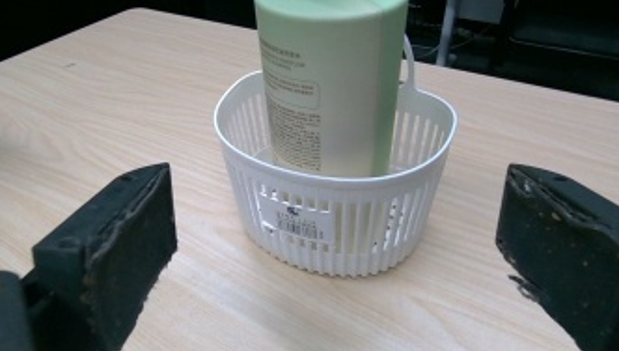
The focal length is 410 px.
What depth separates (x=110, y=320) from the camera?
0.225ft

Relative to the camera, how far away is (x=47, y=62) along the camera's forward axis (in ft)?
1.89

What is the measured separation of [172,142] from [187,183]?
70 mm

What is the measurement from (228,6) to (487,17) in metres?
1.04

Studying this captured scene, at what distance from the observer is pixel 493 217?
33.1 cm

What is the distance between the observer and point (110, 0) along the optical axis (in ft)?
5.03

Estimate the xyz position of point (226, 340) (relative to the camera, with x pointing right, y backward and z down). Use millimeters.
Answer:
(-53, -260, 104)

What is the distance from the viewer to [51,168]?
392mm

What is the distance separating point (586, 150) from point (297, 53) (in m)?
0.34

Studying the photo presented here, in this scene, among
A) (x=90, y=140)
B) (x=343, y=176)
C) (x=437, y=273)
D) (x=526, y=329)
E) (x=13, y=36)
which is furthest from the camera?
(x=13, y=36)

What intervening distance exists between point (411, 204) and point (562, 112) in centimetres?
29.6

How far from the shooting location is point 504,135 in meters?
0.41

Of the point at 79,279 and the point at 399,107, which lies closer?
the point at 79,279

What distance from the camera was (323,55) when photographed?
0.614ft

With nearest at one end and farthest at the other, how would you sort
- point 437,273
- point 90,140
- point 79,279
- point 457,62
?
point 79,279 → point 437,273 → point 90,140 → point 457,62

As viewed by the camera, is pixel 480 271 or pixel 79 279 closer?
pixel 79 279

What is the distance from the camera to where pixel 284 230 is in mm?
264

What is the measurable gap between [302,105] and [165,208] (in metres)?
0.13

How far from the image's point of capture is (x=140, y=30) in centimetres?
65.7

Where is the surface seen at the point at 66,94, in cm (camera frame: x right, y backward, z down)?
(-31.0, -50.4, -10.4)

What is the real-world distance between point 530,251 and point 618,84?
195.9cm

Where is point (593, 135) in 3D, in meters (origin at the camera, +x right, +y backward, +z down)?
(0.284, -0.407, -0.040)

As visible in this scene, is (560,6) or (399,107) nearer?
(399,107)
